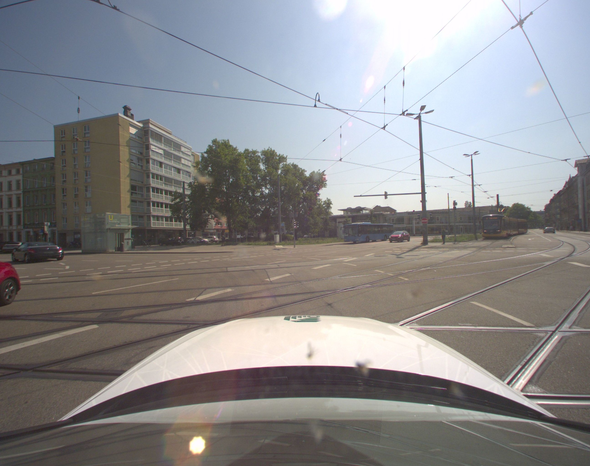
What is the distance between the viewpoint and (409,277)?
280 inches

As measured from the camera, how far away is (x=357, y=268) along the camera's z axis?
30.9ft

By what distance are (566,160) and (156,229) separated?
180 feet

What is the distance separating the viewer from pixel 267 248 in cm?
2543

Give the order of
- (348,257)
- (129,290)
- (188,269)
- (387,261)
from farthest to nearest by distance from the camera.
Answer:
1. (348,257)
2. (387,261)
3. (188,269)
4. (129,290)

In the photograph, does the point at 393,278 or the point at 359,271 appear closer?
the point at 393,278

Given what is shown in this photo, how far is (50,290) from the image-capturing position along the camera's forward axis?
22.5 feet

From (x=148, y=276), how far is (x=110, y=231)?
21.4 m

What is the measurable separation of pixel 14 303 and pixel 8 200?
6636cm

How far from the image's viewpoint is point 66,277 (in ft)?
30.3

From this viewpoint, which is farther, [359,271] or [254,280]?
[359,271]

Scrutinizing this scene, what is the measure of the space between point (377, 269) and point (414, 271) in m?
1.33

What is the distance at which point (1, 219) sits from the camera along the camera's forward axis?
4566 centimetres

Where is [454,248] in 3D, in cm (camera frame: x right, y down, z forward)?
(1229, 129, 1742)

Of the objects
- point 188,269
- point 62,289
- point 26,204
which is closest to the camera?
point 62,289

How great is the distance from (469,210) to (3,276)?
8927 cm

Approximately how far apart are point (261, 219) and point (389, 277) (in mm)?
47803

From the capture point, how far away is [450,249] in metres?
16.4

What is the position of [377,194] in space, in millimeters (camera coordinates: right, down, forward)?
(9317, -4354, 26310)

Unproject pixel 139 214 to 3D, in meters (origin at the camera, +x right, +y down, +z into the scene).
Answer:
(-29.70, -3.11, 41.05)

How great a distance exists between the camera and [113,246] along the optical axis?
2435 cm

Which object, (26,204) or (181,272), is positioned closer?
(181,272)

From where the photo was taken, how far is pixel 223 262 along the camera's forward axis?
1261 cm
